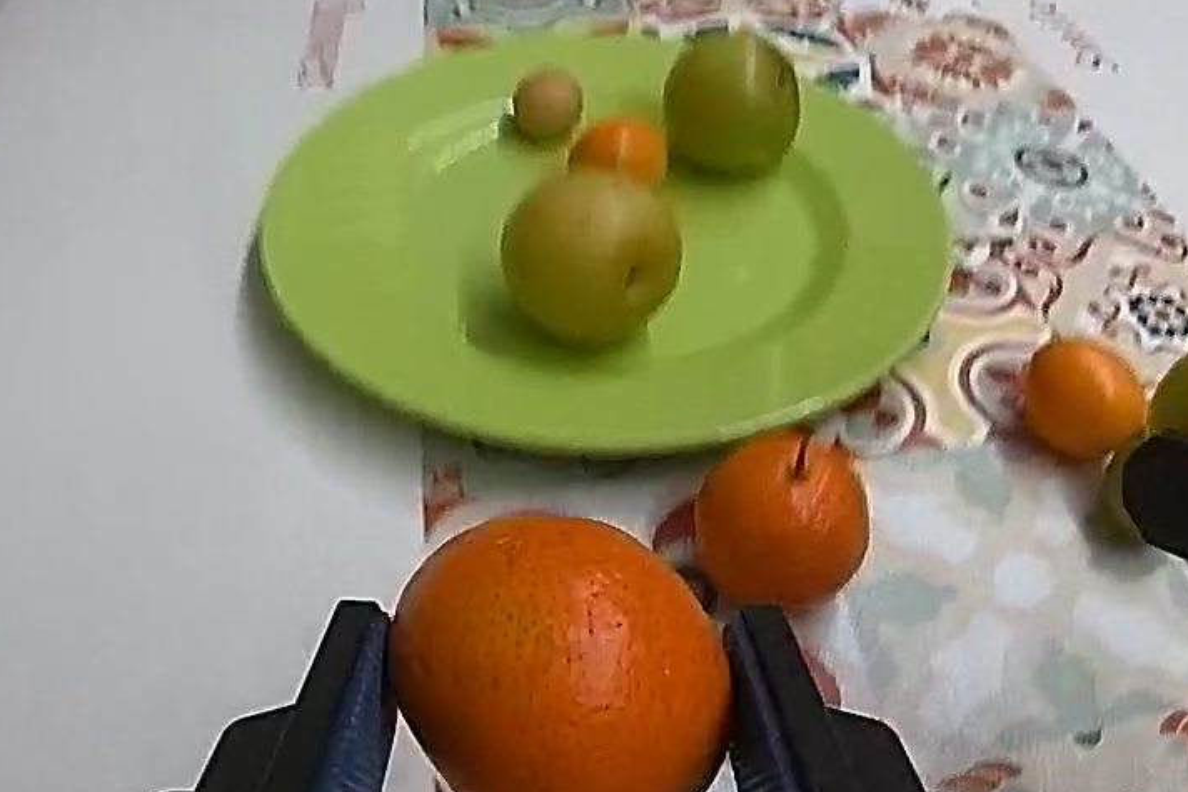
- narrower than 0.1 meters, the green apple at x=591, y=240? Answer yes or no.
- yes
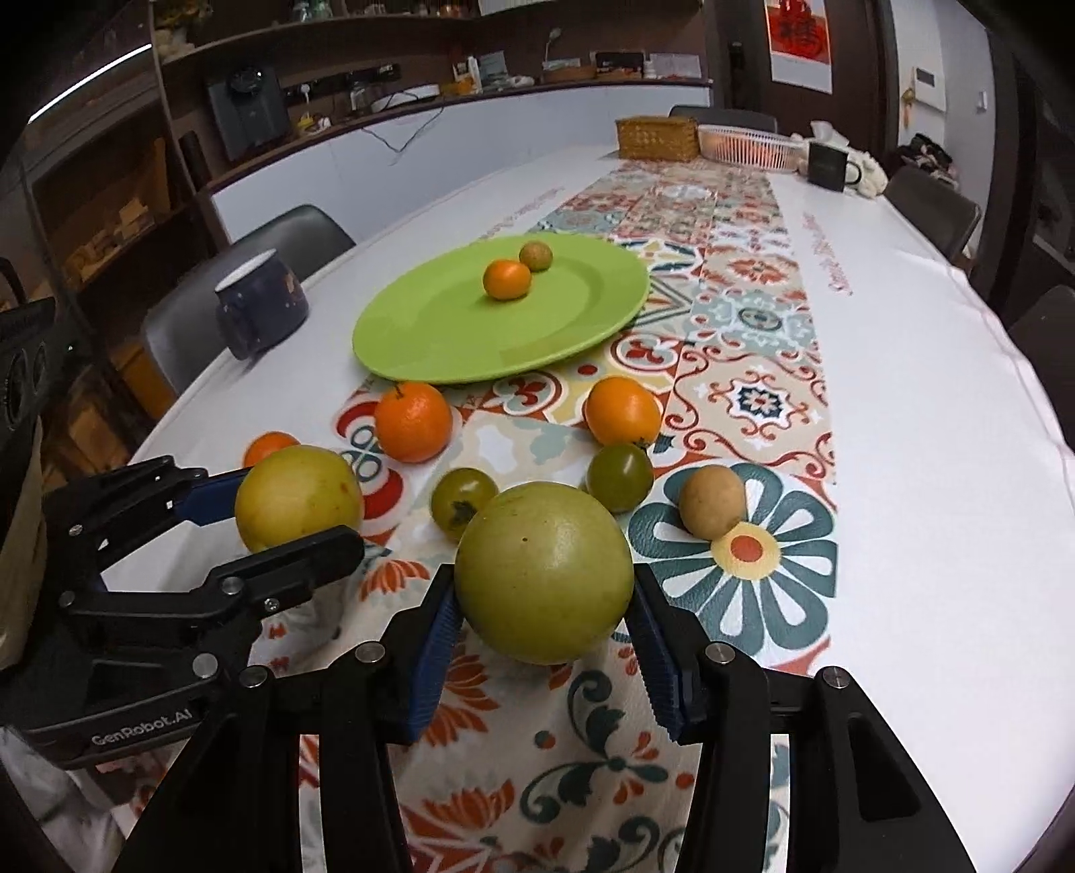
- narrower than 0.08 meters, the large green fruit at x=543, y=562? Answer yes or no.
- yes
